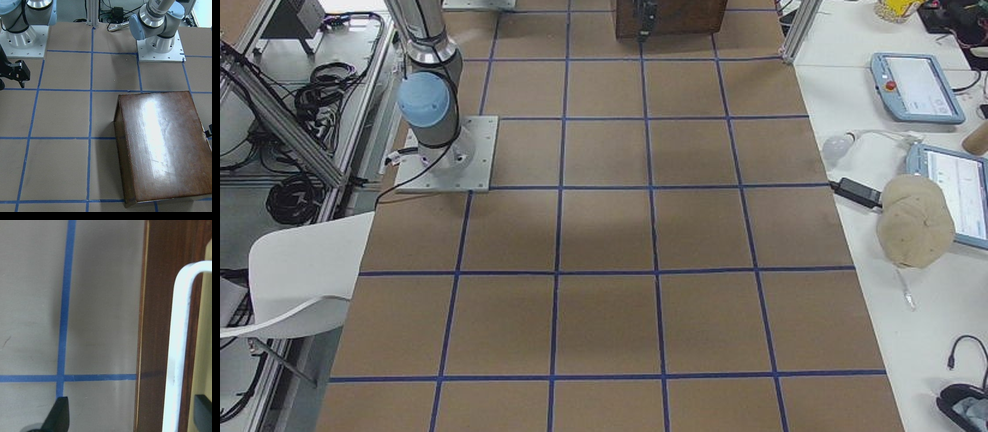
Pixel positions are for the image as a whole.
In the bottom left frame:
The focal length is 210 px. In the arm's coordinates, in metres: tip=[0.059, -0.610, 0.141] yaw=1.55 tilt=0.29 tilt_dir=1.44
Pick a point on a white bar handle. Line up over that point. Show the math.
White bar handle: pixel (179, 352)
Spot straight below the gripper: (94, 352)
Offset right in the image ≈ 0.036 m
Offset up in the image ≈ 0.038 m
Image right, in the arm's axes = (cos(yaw), sin(yaw)) = (cos(1.55), sin(1.55)) = (0.021, 1.000)
Image up, in the arm's axes = (-sin(yaw), cos(yaw)) = (-1.000, 0.021)
Move = offset right × image right + offset up × image up = 0.036 × (0.021, 1.000) + 0.038 × (-1.000, 0.021) = (-0.037, 0.037) m
Goal = tip + move = (0.059, -0.610) + (-0.037, 0.037) = (0.022, -0.573) m
Length of the move = √((-0.037)² + 0.037²) = 0.052 m
Lined up before the move (within 0.02 m)? 0.052 ≥ 0.02, so no
